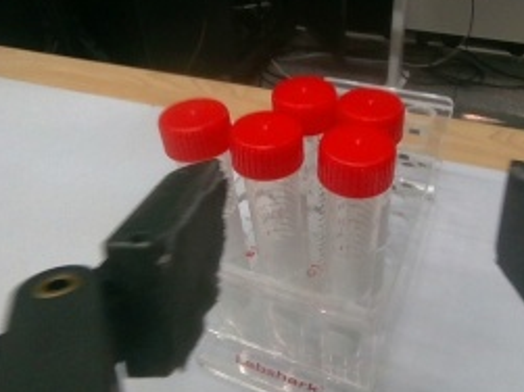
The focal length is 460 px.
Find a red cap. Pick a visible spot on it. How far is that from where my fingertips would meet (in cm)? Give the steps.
Where the fingertips would meet: pixel (352, 194), depth ≈ 11.2 cm
Red cap: pixel (266, 132), depth ≈ 12.5 cm
Ahead = object depth − fingertip depth = 12.5 − 11.2 = 1.3 cm
Right of the fingertips ≈ -2.3 cm
Down from the fingertips ≈ -1.6 cm
Straight-line distance = √(ahead² + right² + down²) = √(1.3² + (-2.3)² + (-1.6)²) = 3.1 cm
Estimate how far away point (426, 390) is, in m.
0.193
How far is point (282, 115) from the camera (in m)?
0.132
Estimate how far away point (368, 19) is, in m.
2.112
